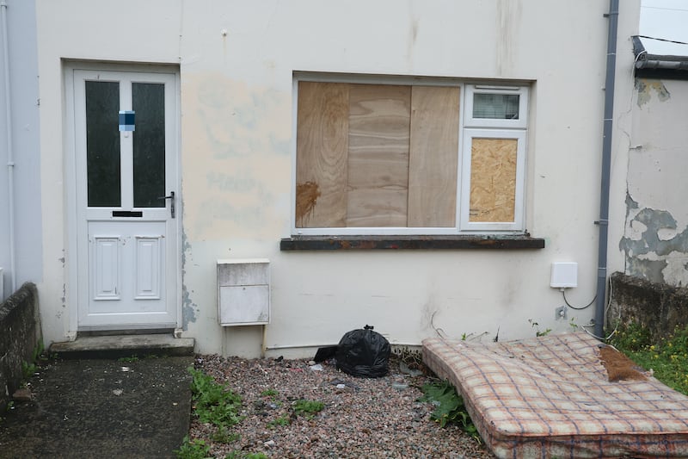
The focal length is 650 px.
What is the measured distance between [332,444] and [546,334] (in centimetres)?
298

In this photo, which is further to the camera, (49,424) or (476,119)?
(476,119)

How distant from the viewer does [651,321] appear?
615 cm

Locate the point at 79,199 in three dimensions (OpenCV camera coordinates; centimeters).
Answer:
(-244, -28, 596)

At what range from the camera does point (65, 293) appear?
19.3 feet

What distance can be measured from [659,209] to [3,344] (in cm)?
622

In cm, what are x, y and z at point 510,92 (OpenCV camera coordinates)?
(169, -139, 657)

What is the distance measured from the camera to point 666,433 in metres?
4.37

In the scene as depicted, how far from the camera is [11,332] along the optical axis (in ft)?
16.1

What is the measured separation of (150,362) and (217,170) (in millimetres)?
1827

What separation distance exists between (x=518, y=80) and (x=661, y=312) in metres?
2.61

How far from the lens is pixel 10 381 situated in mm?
4777

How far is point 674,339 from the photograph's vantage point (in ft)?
19.1

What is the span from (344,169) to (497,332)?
2283mm

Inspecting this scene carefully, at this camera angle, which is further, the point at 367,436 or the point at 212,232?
the point at 212,232

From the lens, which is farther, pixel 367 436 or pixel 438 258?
pixel 438 258

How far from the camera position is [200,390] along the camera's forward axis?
5.10 m

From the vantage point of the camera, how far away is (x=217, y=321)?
6113 mm

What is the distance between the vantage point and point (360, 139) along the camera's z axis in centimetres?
642

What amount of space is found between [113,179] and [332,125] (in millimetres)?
2141

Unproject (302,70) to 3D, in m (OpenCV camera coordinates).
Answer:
(-0.39, -1.50, 6.09)
